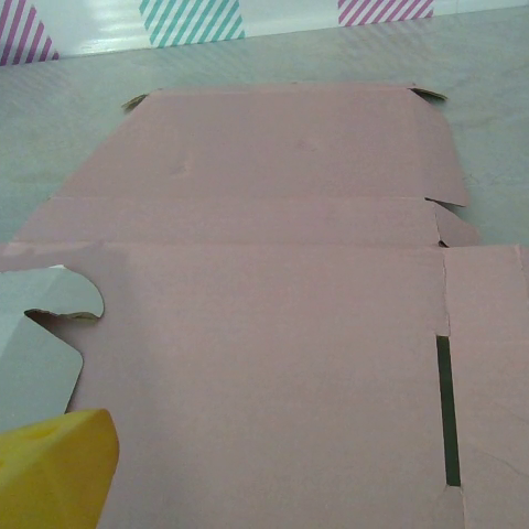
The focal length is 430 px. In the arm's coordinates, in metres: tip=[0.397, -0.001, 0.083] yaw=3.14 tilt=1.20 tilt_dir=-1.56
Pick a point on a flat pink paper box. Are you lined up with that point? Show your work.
Flat pink paper box: at (272, 332)
Going straight down, the gripper lands at: (338, 497)
Error right in the image ≈ -0.023 m
Error up in the image ≈ 0.057 m
Image right, in the arm's axes = (cos(yaw), sin(yaw)) = (cos(3.14), sin(3.14)) = (-1.000, 0.002)
Image up, in the arm's axes = (-sin(yaw), cos(yaw)) = (-0.002, -1.000)
Move = error right × image right + error up × image up = -0.023 × (-1.000, 0.002) + 0.057 × (-0.002, -1.000) = (0.023, -0.057) m
Target = tip + move = (0.397, -0.001) + (0.023, -0.057) = (0.420, -0.058) m
Length of the move = √(0.023² + (-0.057)²) = 0.061 m
Lined up (within 0.02 m)? 0.061 ≥ 0.02, so no
